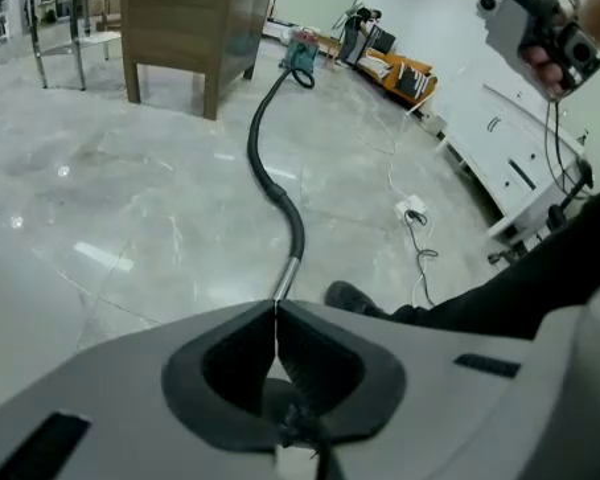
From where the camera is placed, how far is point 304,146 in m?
0.81

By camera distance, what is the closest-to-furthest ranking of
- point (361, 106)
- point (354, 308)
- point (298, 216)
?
1. point (354, 308)
2. point (298, 216)
3. point (361, 106)

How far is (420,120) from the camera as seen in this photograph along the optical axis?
230.3 centimetres

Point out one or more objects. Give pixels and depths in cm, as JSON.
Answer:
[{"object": "small vacuum cleaner", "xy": [301, 54], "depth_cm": 149.3}, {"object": "hose", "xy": [254, 151], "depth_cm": 62.5}]

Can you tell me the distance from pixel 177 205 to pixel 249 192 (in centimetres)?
20.7

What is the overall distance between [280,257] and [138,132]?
68.3 cm

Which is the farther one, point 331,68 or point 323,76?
point 331,68

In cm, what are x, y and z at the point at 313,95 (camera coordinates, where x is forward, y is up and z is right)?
(130.8, 110.1, 13.8)

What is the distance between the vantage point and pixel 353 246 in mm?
600

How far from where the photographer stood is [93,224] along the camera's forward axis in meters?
0.33

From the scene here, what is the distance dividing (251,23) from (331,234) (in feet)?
3.50

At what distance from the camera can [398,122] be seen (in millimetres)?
1738

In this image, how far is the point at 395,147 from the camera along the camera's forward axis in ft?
4.04

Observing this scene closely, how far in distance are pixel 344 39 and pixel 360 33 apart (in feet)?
1.09

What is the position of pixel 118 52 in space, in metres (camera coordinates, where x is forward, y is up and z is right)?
(0.873, 1.685, -1.642)

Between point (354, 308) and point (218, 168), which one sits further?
point (218, 168)

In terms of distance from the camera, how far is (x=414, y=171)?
1.11 metres

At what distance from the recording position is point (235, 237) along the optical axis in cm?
47.3
